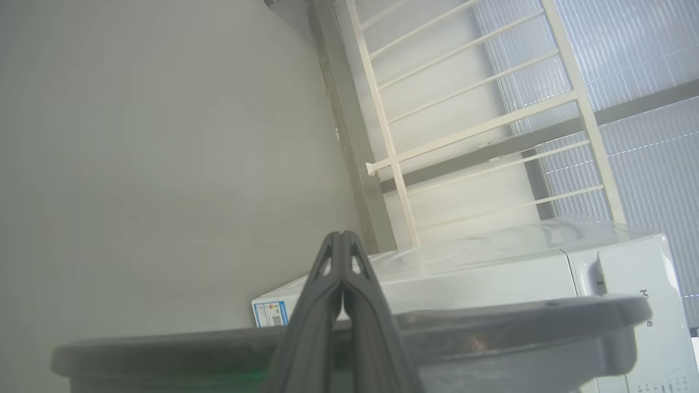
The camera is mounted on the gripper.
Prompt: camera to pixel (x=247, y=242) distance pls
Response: It's about 68.7 cm away.

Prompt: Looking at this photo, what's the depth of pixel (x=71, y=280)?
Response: It's 39.2 cm away.

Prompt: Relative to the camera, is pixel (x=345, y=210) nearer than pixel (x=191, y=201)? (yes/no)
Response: no

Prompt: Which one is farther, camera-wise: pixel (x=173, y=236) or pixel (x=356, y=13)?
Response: My answer is pixel (x=356, y=13).

